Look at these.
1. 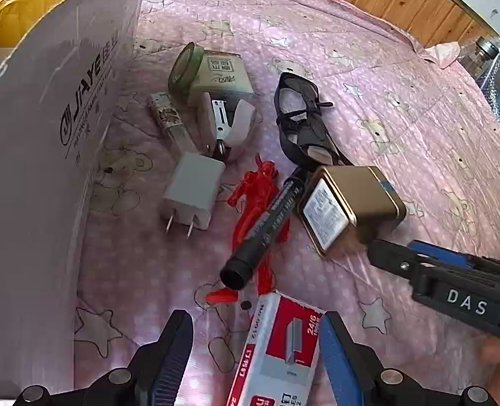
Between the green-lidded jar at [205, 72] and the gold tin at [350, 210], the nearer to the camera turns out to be the gold tin.
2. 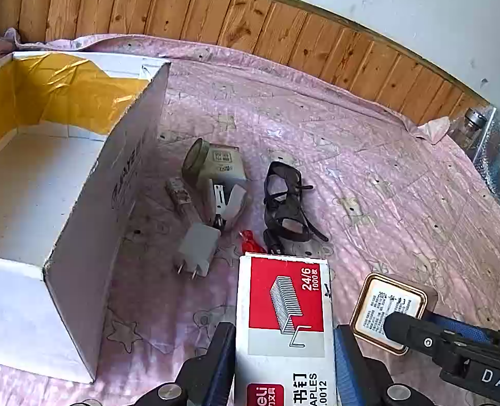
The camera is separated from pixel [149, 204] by 320 millimeters.
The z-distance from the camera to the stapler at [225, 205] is 325 millimeters.
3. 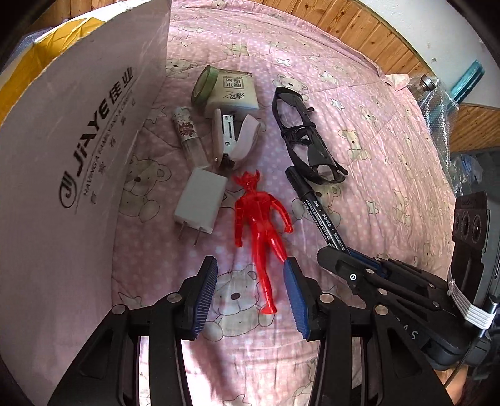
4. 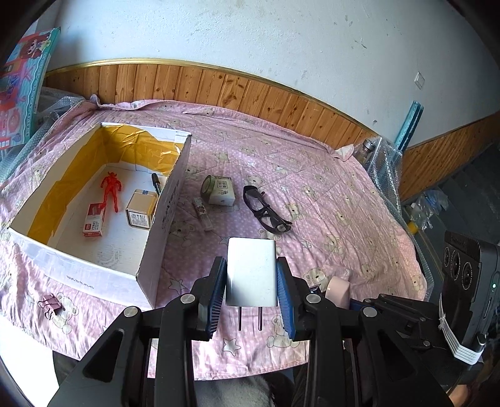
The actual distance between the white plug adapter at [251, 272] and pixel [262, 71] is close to 776 millimeters.
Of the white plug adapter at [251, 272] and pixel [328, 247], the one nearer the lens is the white plug adapter at [251, 272].
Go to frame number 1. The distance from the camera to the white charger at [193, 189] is 180 millimeters.
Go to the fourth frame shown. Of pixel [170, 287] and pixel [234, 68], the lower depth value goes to pixel [170, 287].
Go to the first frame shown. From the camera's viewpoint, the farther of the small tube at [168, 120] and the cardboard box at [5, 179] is the small tube.
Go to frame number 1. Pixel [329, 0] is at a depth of 593 millimeters.
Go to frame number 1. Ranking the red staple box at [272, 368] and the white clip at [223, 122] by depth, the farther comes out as the white clip.
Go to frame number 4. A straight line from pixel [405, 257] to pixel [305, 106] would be 733 millimeters long.
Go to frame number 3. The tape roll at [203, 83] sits 163 millimeters from the camera.
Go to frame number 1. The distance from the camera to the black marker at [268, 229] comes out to 170 millimeters.
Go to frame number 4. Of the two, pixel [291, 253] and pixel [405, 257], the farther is pixel [405, 257].
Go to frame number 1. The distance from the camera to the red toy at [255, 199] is 203 millimeters.
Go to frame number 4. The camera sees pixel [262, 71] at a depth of 608 millimeters.
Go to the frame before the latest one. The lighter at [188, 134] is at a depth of 162 millimeters.
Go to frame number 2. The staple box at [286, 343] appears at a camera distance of 104 millimeters.
